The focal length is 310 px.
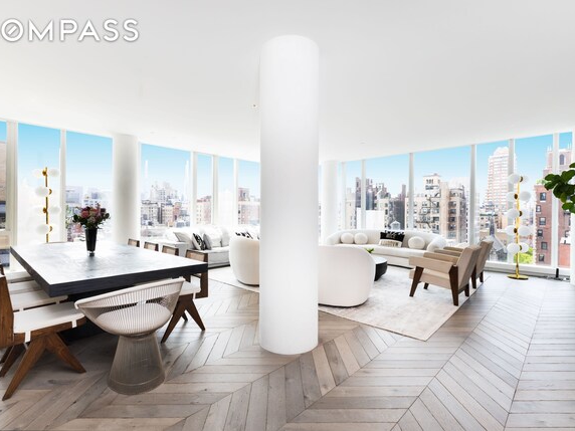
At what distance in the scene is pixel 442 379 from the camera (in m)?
2.29

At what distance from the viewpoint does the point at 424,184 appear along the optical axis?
7.66 meters

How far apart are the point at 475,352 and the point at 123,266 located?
10.2 ft

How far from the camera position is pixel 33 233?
5263 mm

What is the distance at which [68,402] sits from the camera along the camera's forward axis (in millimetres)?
1910

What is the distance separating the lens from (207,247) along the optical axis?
6671mm

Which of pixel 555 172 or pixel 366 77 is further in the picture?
pixel 555 172

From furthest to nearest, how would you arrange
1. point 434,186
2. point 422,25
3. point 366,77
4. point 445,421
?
point 434,186, point 366,77, point 422,25, point 445,421

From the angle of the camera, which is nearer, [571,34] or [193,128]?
[571,34]

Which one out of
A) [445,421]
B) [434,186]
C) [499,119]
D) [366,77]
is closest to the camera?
[445,421]

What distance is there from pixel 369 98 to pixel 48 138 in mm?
5480

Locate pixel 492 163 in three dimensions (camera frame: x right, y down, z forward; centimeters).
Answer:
(429, -110, 672)

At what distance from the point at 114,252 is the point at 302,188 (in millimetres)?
2292

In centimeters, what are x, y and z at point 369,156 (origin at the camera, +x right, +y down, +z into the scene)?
(208, -151, 808)

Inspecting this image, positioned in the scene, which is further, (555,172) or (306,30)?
(555,172)

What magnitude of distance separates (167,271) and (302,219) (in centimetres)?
118

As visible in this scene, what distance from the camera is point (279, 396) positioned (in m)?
2.04

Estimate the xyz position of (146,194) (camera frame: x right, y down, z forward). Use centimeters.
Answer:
(-314, -47, 687)

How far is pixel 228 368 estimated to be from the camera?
7.81ft

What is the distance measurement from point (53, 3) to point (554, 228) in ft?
25.8

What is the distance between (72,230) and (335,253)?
502cm

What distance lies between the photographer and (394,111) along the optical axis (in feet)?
14.7

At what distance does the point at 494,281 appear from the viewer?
545 centimetres
